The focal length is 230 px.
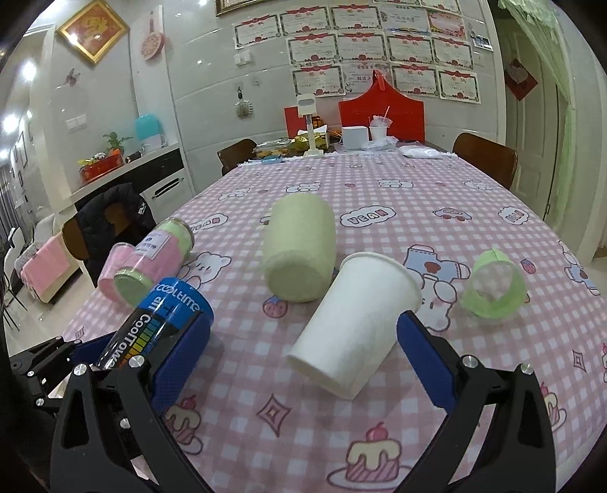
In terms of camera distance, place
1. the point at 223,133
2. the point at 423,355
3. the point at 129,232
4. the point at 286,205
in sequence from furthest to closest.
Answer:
1. the point at 223,133
2. the point at 129,232
3. the point at 286,205
4. the point at 423,355

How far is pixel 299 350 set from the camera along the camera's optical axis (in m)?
0.129

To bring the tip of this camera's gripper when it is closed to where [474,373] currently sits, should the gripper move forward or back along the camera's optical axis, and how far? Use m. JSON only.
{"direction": "back", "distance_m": 0.073}

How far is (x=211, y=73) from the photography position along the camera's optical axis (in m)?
1.060

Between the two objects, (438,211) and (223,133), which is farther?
(223,133)

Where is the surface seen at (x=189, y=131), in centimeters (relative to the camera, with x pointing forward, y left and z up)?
(129.6, 74.9, 77.9)

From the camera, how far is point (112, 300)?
0.810 feet

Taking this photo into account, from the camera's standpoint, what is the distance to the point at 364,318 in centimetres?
13.3

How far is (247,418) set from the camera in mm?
134

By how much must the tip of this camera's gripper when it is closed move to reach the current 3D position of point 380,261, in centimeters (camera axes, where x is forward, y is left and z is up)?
(2.7, -5.3, 2.7)

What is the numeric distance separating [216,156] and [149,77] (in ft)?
2.808

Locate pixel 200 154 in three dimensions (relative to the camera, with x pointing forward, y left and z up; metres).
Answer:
(1.388, 0.681, 0.625)

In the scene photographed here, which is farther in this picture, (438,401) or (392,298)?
(392,298)

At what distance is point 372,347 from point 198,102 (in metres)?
1.607

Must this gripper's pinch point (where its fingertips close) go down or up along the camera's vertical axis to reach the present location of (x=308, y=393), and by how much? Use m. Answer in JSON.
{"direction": "down", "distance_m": 0.071}

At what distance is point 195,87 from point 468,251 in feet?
5.305

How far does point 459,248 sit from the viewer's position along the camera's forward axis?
25.8 cm

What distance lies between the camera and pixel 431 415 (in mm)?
113

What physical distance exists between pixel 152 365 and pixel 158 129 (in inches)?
69.10

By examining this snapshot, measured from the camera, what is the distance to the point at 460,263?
0.776ft

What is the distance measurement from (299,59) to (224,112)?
555mm

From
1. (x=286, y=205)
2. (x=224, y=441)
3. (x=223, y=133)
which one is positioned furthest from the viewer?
(x=223, y=133)

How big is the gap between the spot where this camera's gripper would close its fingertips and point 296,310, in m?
0.097

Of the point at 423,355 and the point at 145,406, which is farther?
the point at 423,355

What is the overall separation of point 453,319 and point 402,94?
1064mm

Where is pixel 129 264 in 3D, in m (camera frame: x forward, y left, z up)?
(0.212, 0.194, -0.018)

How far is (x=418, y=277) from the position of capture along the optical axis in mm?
233
